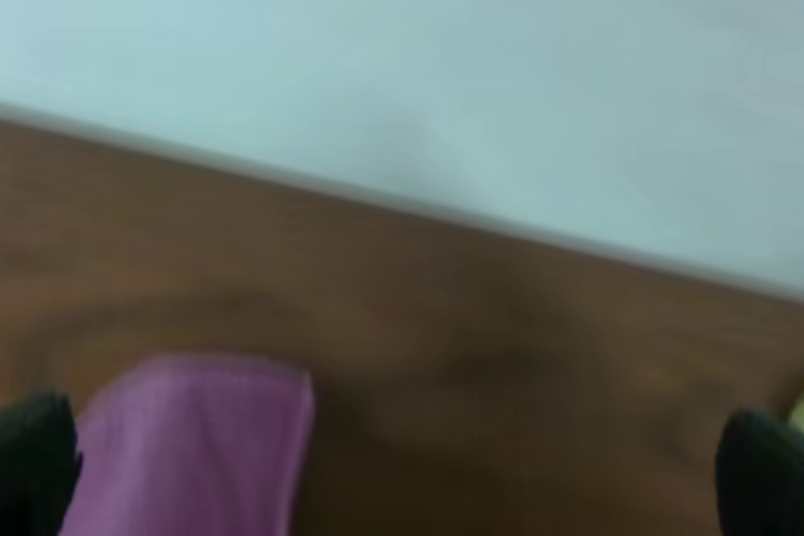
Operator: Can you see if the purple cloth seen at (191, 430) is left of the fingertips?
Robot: yes
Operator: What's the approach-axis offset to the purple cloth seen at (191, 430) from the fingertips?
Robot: Something like 10.0cm.
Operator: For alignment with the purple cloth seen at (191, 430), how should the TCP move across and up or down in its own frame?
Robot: Move the gripper 6.9cm to the left and 9.0cm down.
